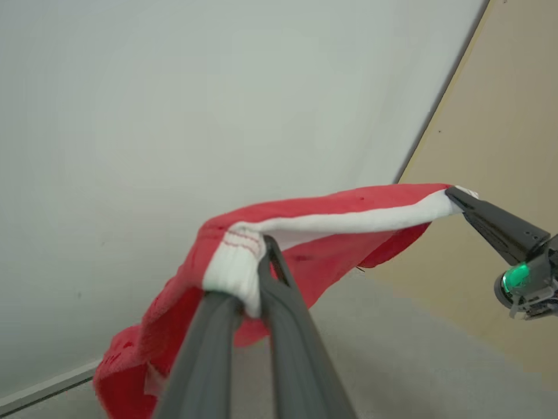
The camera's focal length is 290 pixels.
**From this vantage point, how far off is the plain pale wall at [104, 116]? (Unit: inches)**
11.0

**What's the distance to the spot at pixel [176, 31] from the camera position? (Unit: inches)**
11.7

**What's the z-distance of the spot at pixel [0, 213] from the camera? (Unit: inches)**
9.6

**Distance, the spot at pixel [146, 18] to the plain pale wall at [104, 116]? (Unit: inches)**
4.4

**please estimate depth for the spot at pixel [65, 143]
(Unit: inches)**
10.3

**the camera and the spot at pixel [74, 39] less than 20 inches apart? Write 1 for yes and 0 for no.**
1

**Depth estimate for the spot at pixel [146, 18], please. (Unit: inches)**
10.6

